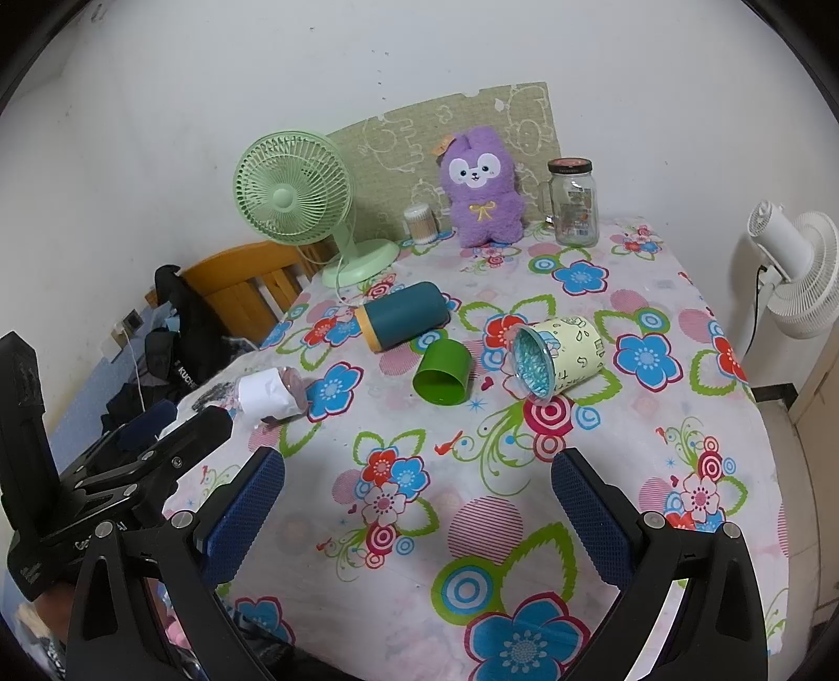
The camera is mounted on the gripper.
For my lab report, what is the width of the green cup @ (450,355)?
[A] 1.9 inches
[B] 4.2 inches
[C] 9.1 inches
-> A
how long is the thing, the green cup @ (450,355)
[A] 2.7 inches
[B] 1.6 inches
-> A
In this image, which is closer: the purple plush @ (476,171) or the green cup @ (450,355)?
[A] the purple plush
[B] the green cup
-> B
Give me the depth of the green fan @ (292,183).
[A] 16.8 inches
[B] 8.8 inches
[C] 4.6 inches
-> A
